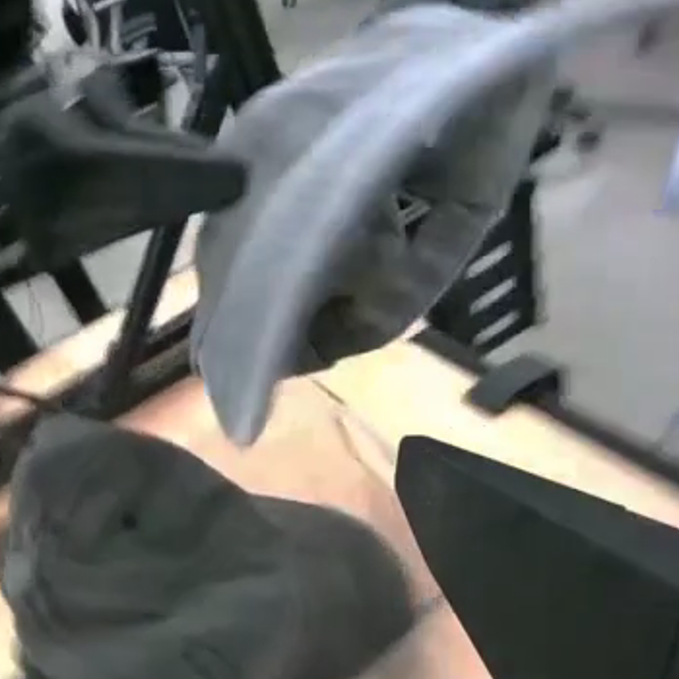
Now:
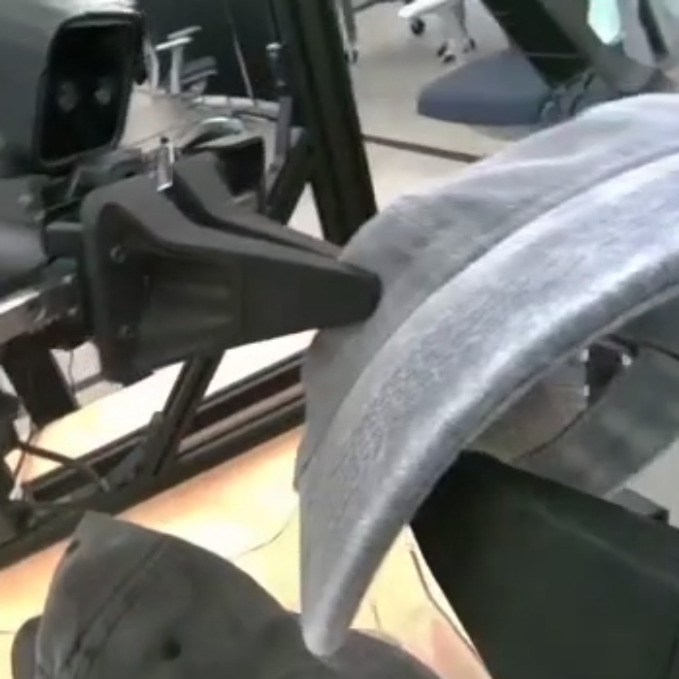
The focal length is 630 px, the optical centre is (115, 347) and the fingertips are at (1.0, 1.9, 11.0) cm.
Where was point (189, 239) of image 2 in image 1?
[93, 143]
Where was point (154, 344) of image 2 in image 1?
[69, 236]
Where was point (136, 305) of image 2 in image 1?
[53, 204]
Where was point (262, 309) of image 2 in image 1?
[158, 198]
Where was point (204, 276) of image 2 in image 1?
[110, 174]
